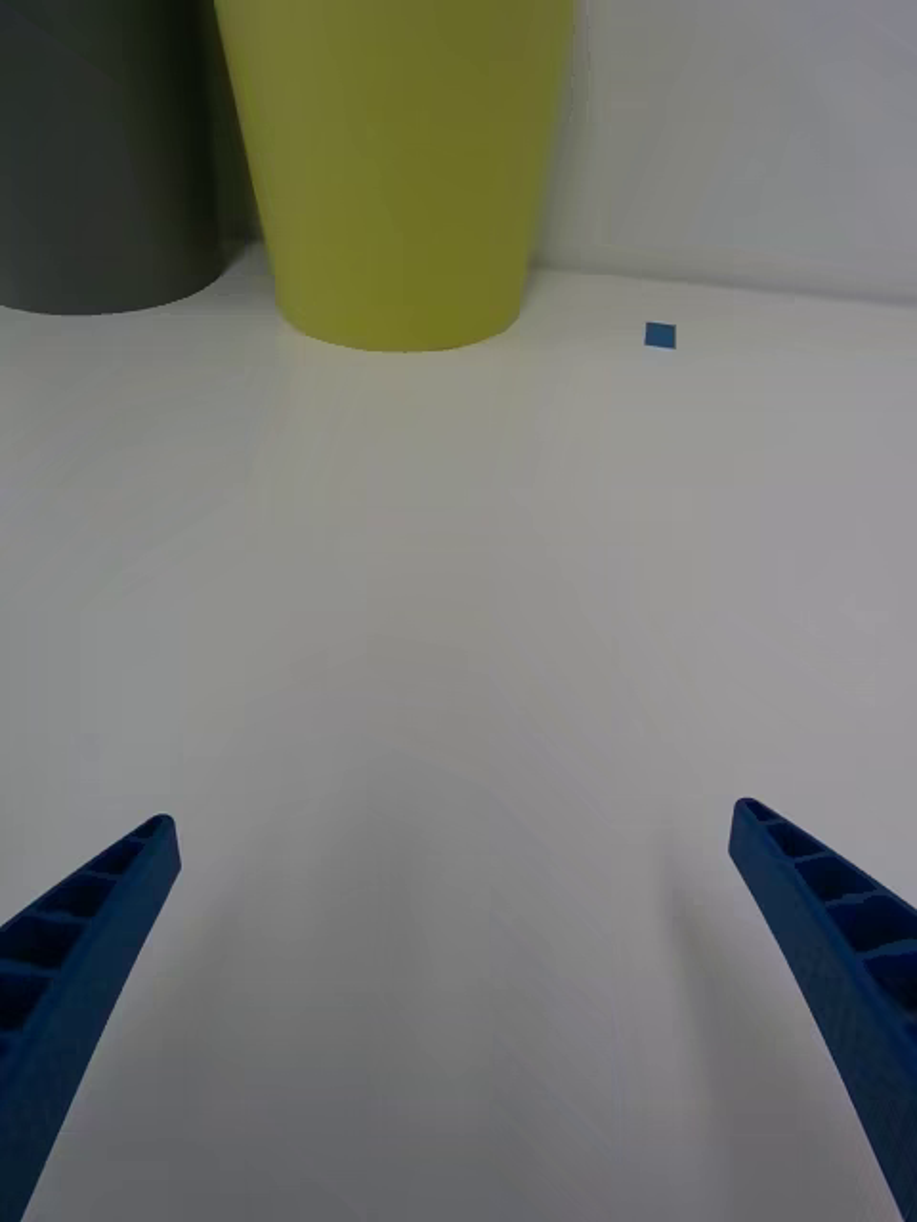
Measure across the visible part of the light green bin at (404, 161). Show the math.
Physical span ≈ 16.3 cm
Opposite edges: (251, 175), (545, 175)
Apparent span = 545 − 251 = 294 px
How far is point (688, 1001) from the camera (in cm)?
17.7
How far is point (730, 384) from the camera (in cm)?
42.7
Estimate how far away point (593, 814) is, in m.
0.214
